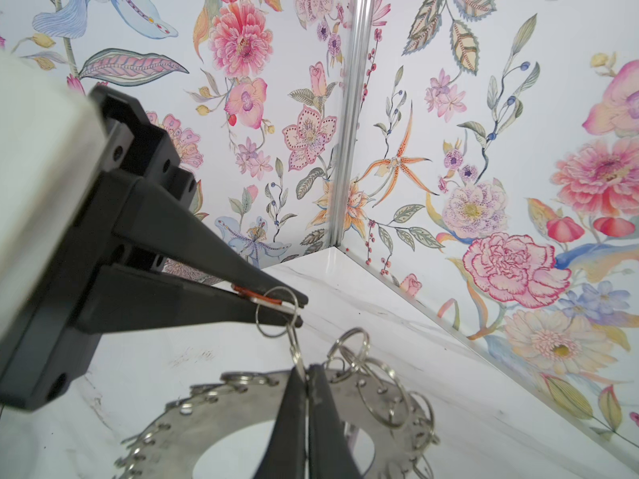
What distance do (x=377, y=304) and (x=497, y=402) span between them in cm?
25.5

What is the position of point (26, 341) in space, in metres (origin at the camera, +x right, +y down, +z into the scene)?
(-0.084, 0.028, 0.073)

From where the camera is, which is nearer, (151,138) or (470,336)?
(151,138)

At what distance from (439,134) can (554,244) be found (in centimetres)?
27.5

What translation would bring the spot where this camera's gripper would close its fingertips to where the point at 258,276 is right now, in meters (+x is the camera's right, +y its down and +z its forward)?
(-0.019, -0.032, 0.014)

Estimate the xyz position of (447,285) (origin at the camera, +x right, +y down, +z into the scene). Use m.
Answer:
(0.285, 0.094, 0.623)

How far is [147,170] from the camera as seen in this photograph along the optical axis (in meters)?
0.113

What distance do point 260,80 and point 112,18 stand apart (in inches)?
10.25

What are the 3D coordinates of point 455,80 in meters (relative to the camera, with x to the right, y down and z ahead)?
(0.262, -0.291, 0.523)

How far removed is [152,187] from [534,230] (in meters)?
0.578

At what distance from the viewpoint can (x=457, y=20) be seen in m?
0.498

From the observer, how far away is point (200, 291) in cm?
9.7

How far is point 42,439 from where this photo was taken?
0.337m

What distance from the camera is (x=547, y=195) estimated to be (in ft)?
1.499

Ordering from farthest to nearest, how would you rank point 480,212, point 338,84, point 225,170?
point 338,84 → point 225,170 → point 480,212

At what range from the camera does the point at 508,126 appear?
0.476 m

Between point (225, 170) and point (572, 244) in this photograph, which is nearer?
point (572, 244)

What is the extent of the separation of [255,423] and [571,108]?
56.1cm

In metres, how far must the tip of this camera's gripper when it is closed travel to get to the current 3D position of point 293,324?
0.026

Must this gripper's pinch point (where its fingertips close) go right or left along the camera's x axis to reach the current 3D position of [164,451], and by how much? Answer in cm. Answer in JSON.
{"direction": "left", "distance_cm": 5.2}

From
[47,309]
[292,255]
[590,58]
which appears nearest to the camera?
[47,309]

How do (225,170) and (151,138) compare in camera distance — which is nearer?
(151,138)

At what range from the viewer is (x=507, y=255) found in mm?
522

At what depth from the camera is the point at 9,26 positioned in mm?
330

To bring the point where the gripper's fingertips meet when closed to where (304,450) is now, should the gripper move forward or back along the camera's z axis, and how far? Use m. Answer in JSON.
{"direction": "back", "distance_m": 0.031}

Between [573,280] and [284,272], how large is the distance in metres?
0.554

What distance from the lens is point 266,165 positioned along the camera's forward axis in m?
0.649
